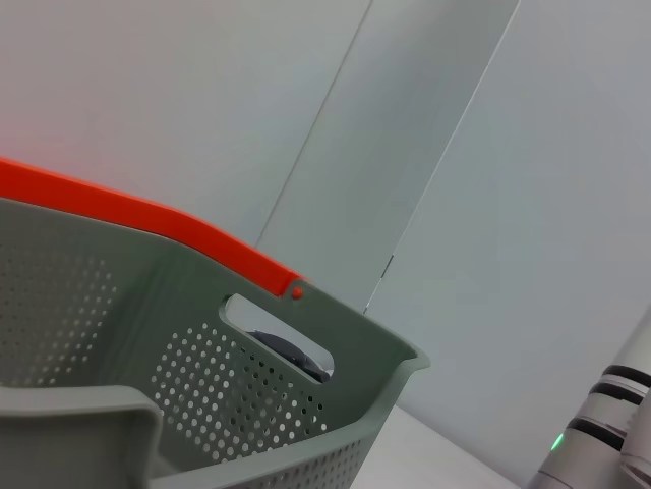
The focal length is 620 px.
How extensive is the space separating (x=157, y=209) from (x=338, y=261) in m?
0.419

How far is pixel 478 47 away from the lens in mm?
937

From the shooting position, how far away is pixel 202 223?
0.516 m

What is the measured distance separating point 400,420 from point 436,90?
479 millimetres

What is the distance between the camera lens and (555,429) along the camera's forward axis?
2.872 feet

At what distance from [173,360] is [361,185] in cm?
41.1

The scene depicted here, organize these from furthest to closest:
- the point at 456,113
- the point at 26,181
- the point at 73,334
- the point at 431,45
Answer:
the point at 456,113 → the point at 431,45 → the point at 73,334 → the point at 26,181

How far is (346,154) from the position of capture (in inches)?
30.34

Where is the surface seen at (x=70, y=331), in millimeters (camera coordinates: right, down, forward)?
(-189, 63, 476)

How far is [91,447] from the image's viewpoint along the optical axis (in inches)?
6.64

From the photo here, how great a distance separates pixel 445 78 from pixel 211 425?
2.018 ft

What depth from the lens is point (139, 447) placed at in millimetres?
181

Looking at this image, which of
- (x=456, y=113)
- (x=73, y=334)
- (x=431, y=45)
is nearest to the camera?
(x=73, y=334)

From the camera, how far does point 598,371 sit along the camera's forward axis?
33.68 inches

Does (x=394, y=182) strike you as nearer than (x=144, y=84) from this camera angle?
No

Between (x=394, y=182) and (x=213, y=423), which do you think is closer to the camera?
(x=213, y=423)

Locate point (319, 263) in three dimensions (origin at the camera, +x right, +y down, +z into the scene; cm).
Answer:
(0.1, 2.0, 83.7)

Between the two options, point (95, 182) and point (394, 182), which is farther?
point (394, 182)

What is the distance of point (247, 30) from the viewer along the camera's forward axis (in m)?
0.545

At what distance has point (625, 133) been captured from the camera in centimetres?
86.5

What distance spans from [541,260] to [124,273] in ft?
2.071

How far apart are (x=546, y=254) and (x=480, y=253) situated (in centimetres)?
9.5

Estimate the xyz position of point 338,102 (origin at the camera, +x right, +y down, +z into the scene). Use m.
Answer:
(0.022, -0.167, 0.707)
